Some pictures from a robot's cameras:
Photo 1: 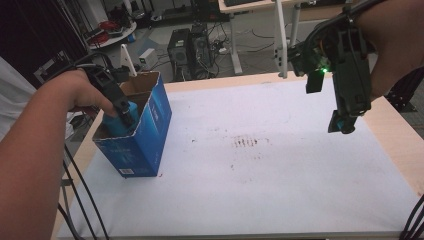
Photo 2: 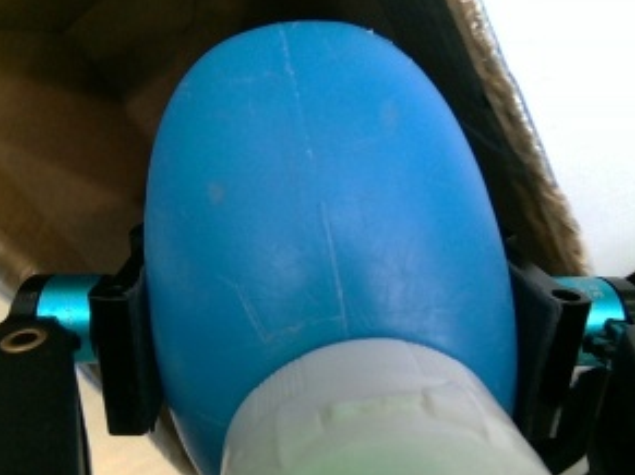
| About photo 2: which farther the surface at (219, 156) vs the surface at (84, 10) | the surface at (84, 10) |
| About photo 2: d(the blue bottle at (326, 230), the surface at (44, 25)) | 0.171 metres |
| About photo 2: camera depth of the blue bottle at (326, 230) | 0.073 metres |
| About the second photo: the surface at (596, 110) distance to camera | 0.268 metres |
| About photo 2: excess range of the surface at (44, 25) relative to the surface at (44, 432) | 0.124 metres |
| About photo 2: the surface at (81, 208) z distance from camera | 0.114 metres |
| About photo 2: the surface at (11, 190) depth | 0.099 metres |
